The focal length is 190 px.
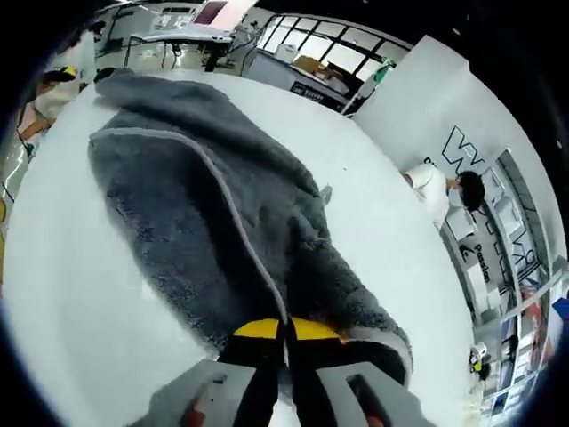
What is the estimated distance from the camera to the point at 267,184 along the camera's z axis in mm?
209

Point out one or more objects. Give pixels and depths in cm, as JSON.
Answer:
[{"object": "grey towel", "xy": [222, 231], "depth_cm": 13.9}]

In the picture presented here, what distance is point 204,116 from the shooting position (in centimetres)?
20.3

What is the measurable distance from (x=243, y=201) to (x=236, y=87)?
0.45 metres

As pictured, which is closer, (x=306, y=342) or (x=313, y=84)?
(x=306, y=342)

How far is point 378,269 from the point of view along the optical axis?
257mm

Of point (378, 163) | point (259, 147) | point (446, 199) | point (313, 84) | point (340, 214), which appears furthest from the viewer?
point (313, 84)

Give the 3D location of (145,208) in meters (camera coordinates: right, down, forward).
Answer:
(-0.116, -0.015, 0.121)

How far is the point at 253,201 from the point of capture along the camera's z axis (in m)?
0.18

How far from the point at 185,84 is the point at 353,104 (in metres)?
2.72

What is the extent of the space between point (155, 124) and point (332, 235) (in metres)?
0.29

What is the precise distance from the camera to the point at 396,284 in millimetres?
264

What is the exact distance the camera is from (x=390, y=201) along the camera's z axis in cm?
44.9

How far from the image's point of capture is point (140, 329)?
3.47 inches

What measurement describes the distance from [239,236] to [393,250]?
0.30m

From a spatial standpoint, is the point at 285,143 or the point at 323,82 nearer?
the point at 285,143

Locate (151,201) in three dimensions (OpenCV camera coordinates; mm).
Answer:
(-114, -22, 126)

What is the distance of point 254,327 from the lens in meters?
0.09
